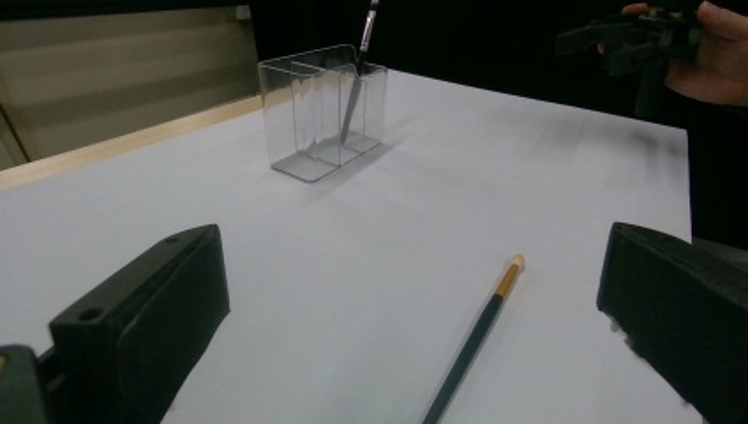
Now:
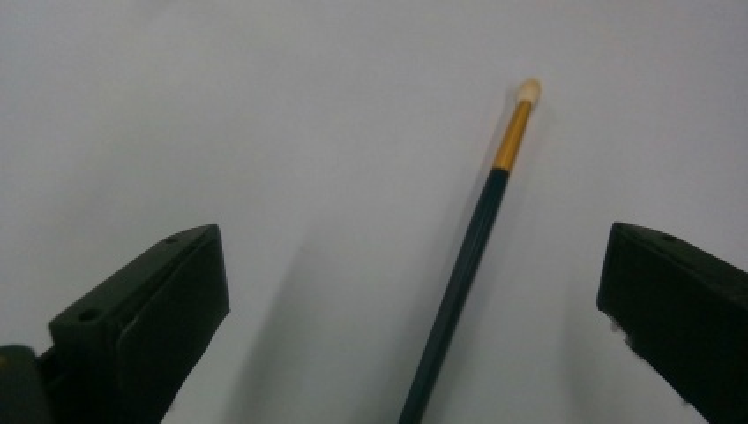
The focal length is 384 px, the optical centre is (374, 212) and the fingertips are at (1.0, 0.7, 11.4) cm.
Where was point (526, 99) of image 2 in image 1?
[515, 263]
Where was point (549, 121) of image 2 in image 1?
[532, 279]
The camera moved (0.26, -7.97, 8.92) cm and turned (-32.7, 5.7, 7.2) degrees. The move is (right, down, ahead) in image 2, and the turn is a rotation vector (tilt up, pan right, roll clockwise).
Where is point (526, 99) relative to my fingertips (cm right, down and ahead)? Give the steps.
In image 1: (515, 263)
Lens distortion: small
Corrected for the turn = (515, 263) rotated by (32.7, -5.7, -7.2) degrees = (476, 16)
Shift in y = 16 - 99 = -83 px
Pixels from centre = 16 - 212 = -196 px
Depth = (focal length · move down - pixels from centre · move ahead) / shift = (384 · (-7.97) - (-196) · 8.92) / (-83) = (-3060.48 - (-1748.32)) / (-83) = -1312.16 / (-83) = 15.8 cm
Right of the camera = (x - centre x) · depth / focal length = (526 - 374) · 15.8 / 384 = 6.3 cm
Down from the camera = (y - centre y) · depth / focal length = (99 - 212) · 15.8 / 384 = -4.6 cm
Offset = (right, down, depth) - fingertips = (6.3, -4.6, 15.8) - (1.0, 0.7, 11.4) = (5.3, -5.3, 4.4) cm
Between the fingers? no
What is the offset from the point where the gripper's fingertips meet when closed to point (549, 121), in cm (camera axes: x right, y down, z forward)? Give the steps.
In image 1: (532, 279)
Lens distortion: small
Corrected for the turn = (532, 279) rotated by (32.7, -5.7, -7.2) degrees = (492, 33)
Shift in y = 33 - 121 = -88 px
Pixels from centre = 33 - 212 = -179 px
Depth = (focal length · move down - pixels from centre · move ahead) / shift = (384 · (-7.97) - (-179) · 8.92) / (-88) = (-3060.48 - (-1596.68)) / (-88) = -1463.8 / (-88) = 16.6 cm
Right of the camera = (x - centre x) · depth / focal length = (549 - 374) · 16.6 / 384 = 7.6 cm
Down from the camera = (y - centre y) · depth / focal length = (121 - 212) · 16.6 / 384 = -3.9 cm
Offset = (right, down, depth) - fingertips = (7.6, -3.9, 16.6) - (1.0, 0.7, 11.4) = (6.6, -4.6, 5.2) cm
Between the fingers? no
